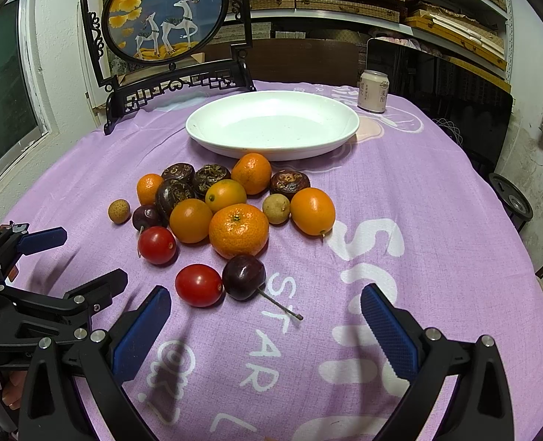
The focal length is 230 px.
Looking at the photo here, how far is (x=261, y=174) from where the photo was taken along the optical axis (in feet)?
0.68

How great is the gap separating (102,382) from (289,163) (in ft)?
0.86

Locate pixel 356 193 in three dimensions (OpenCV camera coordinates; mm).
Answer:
(88, -28, 224)

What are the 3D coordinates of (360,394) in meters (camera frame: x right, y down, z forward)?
(0.053, 0.102, 0.098)

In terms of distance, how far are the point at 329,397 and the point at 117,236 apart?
22.7 cm

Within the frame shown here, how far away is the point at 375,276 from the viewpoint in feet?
0.50

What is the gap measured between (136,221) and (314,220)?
0.16m

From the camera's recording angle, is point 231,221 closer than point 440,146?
Yes

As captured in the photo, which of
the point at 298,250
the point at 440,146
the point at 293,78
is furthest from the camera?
the point at 293,78

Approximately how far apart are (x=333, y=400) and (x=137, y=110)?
67.8cm

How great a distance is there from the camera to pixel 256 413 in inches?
3.73

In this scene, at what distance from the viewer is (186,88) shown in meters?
0.49

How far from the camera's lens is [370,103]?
0.41 meters

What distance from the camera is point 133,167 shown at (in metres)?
0.28

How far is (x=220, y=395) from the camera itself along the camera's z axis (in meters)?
0.10

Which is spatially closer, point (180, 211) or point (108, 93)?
point (180, 211)

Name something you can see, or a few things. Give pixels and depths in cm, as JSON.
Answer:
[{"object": "empty white plate", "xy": [273, 123], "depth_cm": 34.4}, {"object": "drink can", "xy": [374, 90], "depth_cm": 38.4}]

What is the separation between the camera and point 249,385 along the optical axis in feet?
0.35
